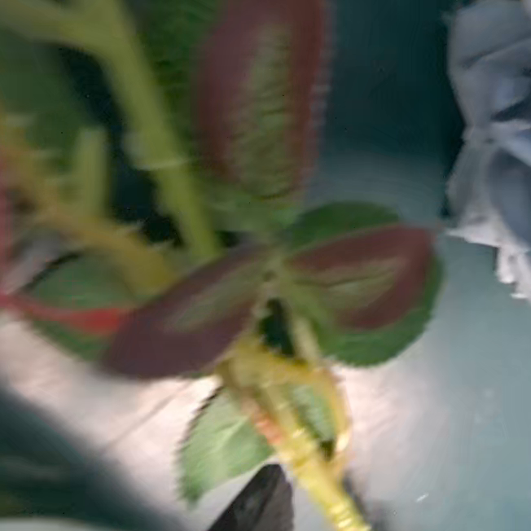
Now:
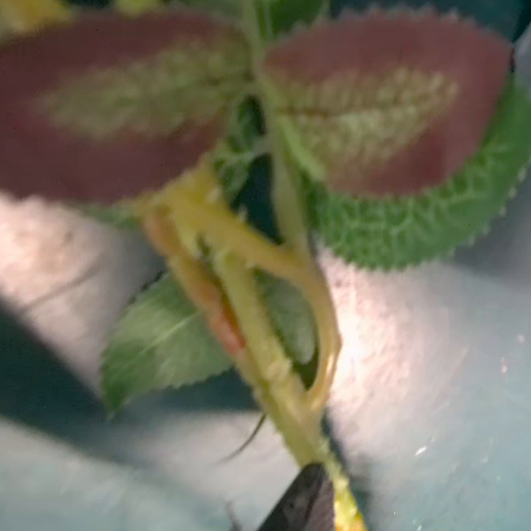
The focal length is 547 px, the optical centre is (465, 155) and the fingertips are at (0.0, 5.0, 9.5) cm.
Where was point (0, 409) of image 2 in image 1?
[103, 519]
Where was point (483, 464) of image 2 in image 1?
[475, 500]
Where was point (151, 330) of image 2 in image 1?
[210, 441]
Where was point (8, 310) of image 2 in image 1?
[98, 446]
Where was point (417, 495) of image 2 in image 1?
out of view
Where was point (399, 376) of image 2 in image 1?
[396, 441]
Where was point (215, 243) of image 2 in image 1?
[259, 374]
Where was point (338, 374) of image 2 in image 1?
[349, 445]
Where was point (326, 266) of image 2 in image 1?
[331, 370]
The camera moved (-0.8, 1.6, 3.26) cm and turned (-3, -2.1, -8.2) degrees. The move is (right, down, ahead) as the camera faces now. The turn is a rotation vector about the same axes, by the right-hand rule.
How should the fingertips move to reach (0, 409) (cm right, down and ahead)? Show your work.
In image 1: (103, 519)
Lens distortion: small
Without the rotation = (103, 519) rotated by (3, 2.1, 8.2) degrees = (98, 421)
Parallax in x = 98 − 0 = 98 px
Pixels from centre = 98 − 465 = -367 px
Depth = (focal length × move right − pixels from centre × move ahead) ÷ parallax = (547 × (-0.8) − (-367) × 3.26) ÷ 98 = (-437.6 − (-1196.42)) ÷ 98 = 758.82 ÷ 98 = 7.7 cm
Right of the camera ≈ -6.5 cm
Down from the camera ≈ 3.3 cm
From the fingertips = (right, down, depth) − fingertips = (-6.5, 3.3, 7.7) − (0.0, 5.0, 9.5) = (-6.5, -1.7, -1.8) cm
If I closed now, would that point be between the fingertips? no
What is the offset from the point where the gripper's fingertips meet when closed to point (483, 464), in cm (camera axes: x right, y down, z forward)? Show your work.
In image 1: (475, 500)
Lens distortion: small, but non-square pixels can throw off triangulation
Depth by eye ≈ 12.8 cm
Right of the camera ≈ 0.4 cm
Down from the camera ≈ 6.7 cm
From the fingertips = (right, down, depth) − fingertips = (0.4, 6.7, 12.8) − (0.0, 5.0, 9.5) = (0.4, 1.7, 3.3) cm
If I closed now, would that point be between the fingertips? no
